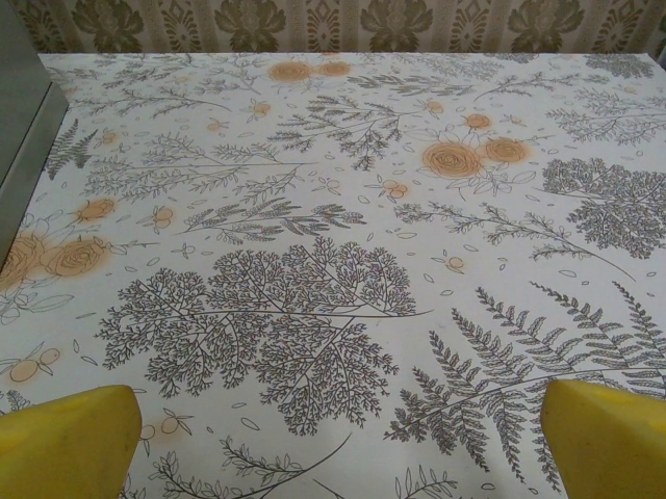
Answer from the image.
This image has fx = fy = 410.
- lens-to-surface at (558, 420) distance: 8.8 cm
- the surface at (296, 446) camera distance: 16.1 cm
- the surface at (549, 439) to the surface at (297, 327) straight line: 12.5 cm
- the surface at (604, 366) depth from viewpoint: 18.1 cm
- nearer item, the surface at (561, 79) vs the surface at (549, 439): the surface at (549, 439)
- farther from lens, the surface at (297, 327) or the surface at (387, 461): the surface at (297, 327)
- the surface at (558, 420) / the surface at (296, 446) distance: 10.6 cm
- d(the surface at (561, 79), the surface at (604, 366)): 27.9 cm
